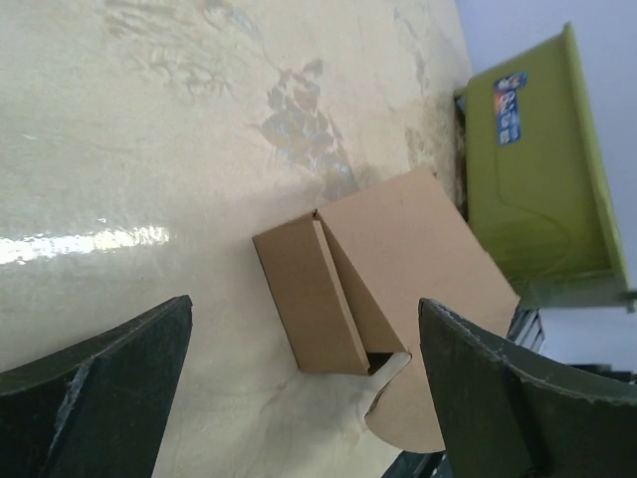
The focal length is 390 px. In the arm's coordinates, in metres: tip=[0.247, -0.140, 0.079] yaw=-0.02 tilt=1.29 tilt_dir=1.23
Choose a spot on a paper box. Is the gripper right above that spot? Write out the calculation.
Paper box: pixel (398, 270)
Going straight down, the gripper lands at: (195, 320)
Gap right in the picture ≈ 0.095 m
Gap up in the picture ≈ 0.033 m
Picture right, in the arm's axes = (cos(yaw), sin(yaw)) = (cos(-0.02), sin(-0.02)) = (1.000, -0.020)
Picture up, in the arm's axes = (-sin(yaw), cos(yaw)) = (0.020, 1.000)
Move = gap right * picture right + gap up * picture up = 0.095 * (1.000, -0.020) + 0.033 * (0.020, 1.000) = (0.096, 0.031) m
Goal = tip + move = (0.247, -0.140) + (0.096, 0.031) = (0.343, -0.109) m
Length of the move = sqrt(0.096^2 + 0.031^2) = 0.101 m
Lined up (within 0.02 m)? 0.101 >= 0.02, so no
